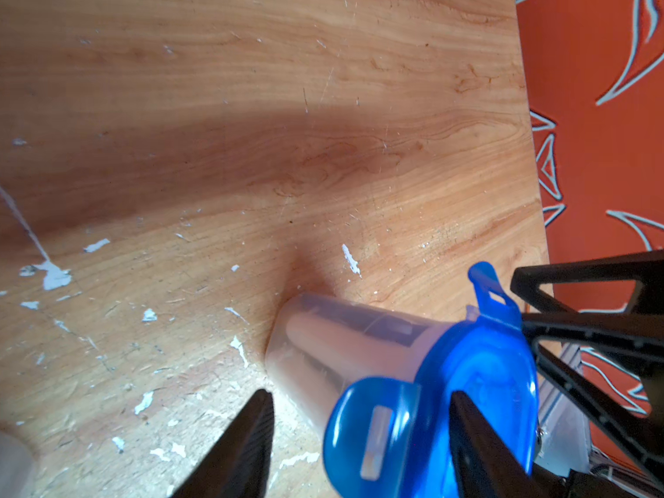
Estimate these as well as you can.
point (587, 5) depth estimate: 379mm.
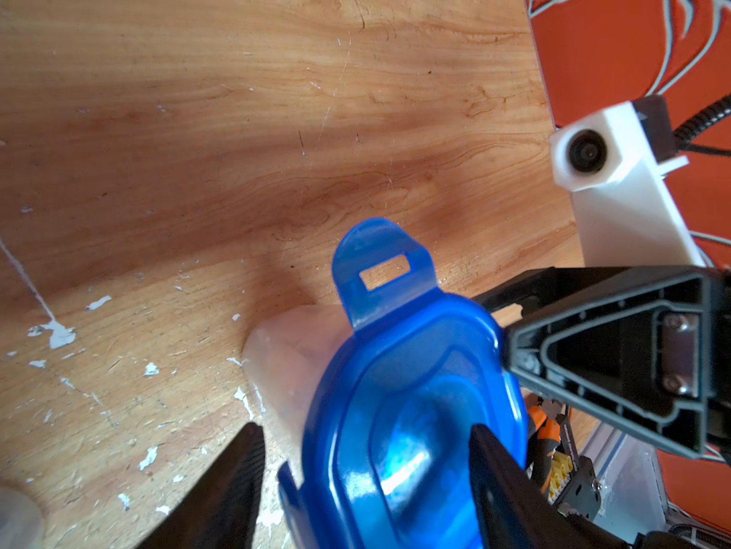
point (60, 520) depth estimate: 154mm.
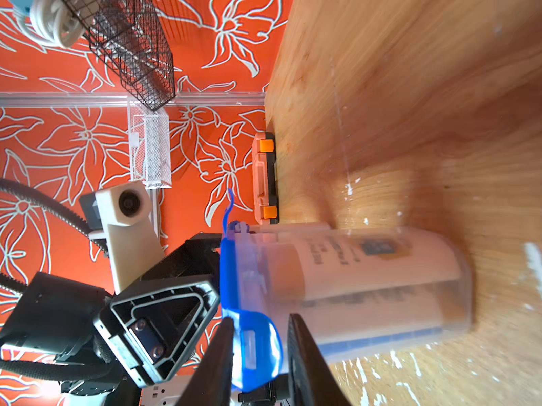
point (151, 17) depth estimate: 455mm.
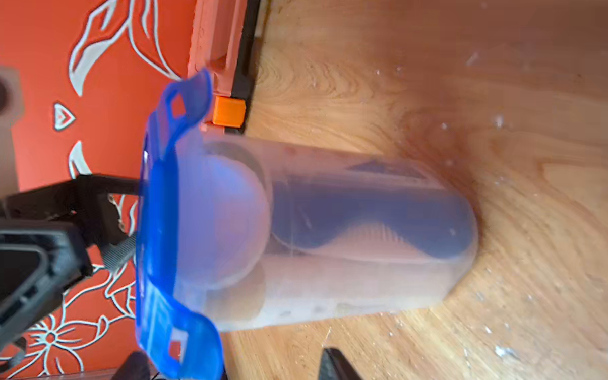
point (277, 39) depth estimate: 377mm.
